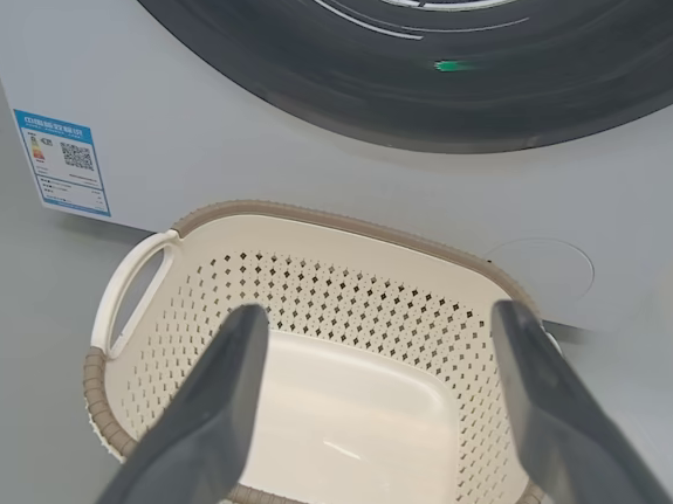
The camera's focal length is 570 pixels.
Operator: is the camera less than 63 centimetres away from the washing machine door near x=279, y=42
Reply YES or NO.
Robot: YES
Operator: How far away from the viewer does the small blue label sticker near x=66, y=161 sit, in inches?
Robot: roughly 20.6 inches
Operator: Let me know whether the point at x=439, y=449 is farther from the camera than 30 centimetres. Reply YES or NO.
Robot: YES
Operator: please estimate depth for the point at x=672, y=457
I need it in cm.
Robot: roughly 51.6 centimetres
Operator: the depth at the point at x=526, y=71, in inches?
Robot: roughly 13.3 inches
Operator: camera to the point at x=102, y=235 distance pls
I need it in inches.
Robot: roughly 23.4 inches
